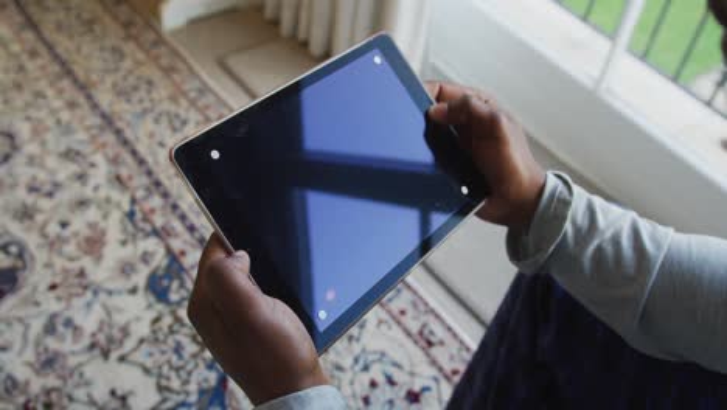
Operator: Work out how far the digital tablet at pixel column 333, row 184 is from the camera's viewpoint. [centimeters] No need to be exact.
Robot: 81 cm.
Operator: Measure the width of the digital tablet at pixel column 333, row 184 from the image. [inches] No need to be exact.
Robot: 9 in.
